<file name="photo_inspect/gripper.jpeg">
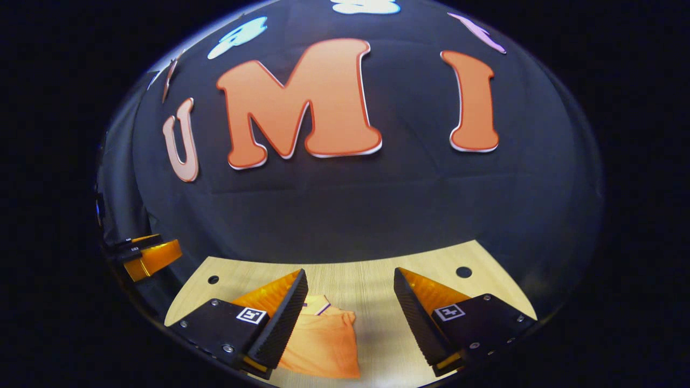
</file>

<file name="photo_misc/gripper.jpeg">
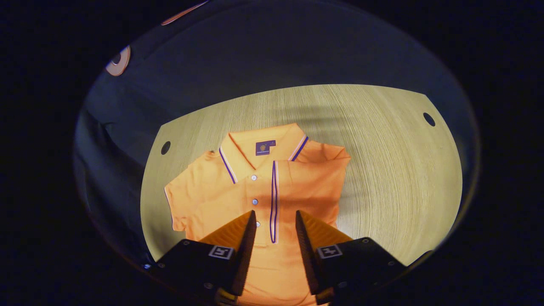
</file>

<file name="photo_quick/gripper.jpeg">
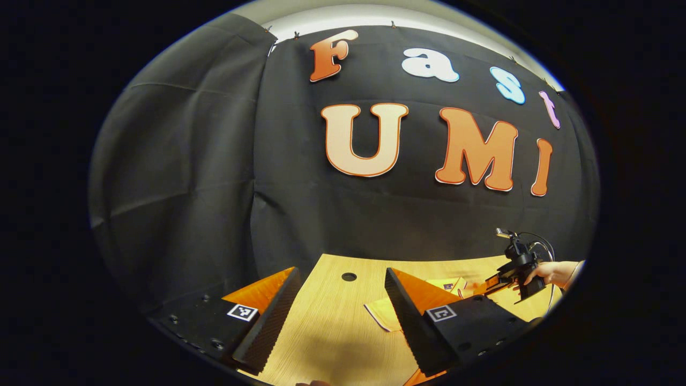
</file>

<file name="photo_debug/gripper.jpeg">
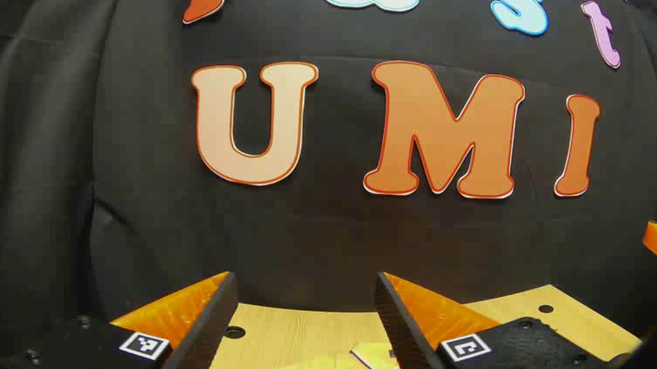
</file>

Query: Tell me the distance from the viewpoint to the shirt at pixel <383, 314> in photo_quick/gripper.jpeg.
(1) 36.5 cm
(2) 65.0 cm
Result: (1) 36.5 cm
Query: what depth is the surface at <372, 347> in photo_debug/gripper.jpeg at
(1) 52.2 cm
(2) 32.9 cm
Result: (1) 52.2 cm
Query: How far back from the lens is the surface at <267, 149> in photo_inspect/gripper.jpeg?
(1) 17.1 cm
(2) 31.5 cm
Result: (2) 31.5 cm
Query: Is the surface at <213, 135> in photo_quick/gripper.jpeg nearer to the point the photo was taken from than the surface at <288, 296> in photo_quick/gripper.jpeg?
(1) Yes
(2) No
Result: (2) No
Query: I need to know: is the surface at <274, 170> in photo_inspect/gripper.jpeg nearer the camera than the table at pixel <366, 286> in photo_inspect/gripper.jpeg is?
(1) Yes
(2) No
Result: (1) Yes
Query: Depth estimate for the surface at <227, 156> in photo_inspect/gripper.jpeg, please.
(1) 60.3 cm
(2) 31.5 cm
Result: (2) 31.5 cm
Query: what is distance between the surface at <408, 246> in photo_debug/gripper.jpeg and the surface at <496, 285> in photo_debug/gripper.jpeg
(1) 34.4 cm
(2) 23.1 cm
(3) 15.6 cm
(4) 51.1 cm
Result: (1) 34.4 cm
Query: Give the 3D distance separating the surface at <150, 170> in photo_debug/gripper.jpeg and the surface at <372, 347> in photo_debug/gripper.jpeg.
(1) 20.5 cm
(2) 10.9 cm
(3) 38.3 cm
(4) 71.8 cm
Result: (4) 71.8 cm
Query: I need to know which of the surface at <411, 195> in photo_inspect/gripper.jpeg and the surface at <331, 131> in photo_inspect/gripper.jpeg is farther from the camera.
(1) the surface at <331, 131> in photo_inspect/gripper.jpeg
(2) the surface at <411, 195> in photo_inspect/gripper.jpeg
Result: (2) the surface at <411, 195> in photo_inspect/gripper.jpeg
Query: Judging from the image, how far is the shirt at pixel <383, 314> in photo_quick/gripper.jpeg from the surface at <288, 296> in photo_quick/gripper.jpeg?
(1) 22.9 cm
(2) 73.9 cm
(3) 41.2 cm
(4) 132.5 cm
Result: (3) 41.2 cm
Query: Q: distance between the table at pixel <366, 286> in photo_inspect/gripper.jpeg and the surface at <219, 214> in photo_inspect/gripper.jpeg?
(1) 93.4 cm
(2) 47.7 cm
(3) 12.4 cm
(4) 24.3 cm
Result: (2) 47.7 cm
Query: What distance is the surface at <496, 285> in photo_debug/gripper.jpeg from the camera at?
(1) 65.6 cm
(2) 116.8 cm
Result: (1) 65.6 cm
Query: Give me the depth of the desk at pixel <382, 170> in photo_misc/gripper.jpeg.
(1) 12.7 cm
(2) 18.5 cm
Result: (2) 18.5 cm
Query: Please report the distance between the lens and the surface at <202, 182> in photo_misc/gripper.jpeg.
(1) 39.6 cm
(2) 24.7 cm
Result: (2) 24.7 cm
